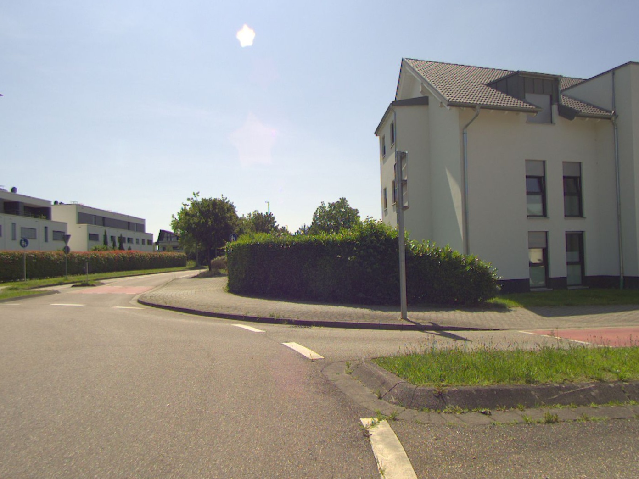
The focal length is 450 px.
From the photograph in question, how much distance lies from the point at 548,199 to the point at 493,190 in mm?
2738

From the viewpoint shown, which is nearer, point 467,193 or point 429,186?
point 467,193

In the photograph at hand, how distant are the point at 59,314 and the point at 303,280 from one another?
7220 millimetres

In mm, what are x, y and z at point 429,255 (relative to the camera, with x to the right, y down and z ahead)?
(3242, 458, 13708)

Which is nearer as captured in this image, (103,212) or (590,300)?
(590,300)

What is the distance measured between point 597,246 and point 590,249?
1.10 feet

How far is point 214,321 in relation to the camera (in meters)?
10.5

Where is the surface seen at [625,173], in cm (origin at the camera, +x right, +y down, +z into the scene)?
(1208, -250, 1884)

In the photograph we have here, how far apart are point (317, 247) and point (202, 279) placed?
14547 mm

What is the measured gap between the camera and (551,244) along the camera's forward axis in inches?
757

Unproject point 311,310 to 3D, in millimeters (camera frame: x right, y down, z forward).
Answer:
(-235, 1802, 11889)

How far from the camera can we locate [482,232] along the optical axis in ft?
59.1

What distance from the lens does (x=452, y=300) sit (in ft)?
45.1

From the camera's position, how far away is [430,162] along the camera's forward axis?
21174mm

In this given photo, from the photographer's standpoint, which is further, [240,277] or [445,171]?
[445,171]

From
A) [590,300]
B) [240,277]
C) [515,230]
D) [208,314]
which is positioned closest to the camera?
[208,314]

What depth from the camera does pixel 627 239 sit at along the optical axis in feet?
61.6

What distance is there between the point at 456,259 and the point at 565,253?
33.2 ft

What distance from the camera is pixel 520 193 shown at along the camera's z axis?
61.5 ft

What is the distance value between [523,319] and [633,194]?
10929 millimetres

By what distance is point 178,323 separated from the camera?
407 inches

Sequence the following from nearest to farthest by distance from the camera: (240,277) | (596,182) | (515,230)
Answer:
(240,277) → (515,230) → (596,182)

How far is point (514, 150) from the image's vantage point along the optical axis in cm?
1869
